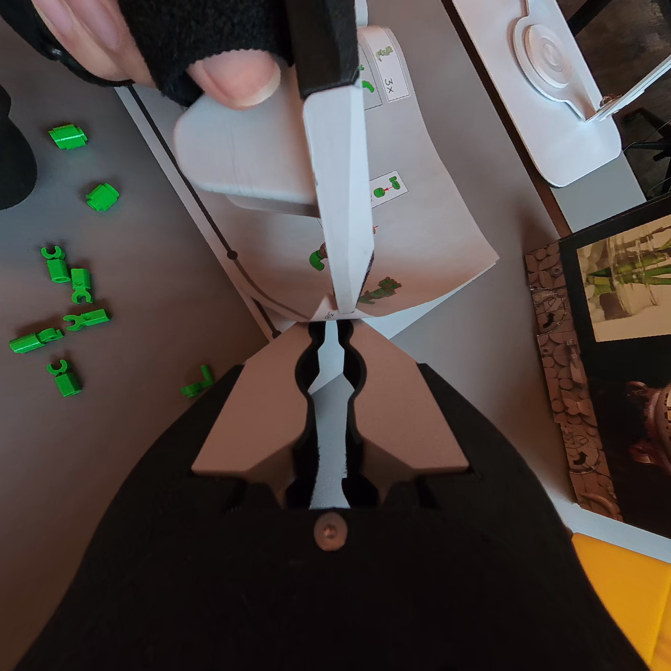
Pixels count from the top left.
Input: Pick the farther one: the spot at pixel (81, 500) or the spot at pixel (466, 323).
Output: spot at pixel (466, 323)
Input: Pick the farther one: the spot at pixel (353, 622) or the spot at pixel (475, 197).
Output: spot at pixel (475, 197)
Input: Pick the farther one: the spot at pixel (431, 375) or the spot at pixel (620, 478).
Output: spot at pixel (620, 478)
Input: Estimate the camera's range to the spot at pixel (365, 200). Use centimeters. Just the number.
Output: 8.6
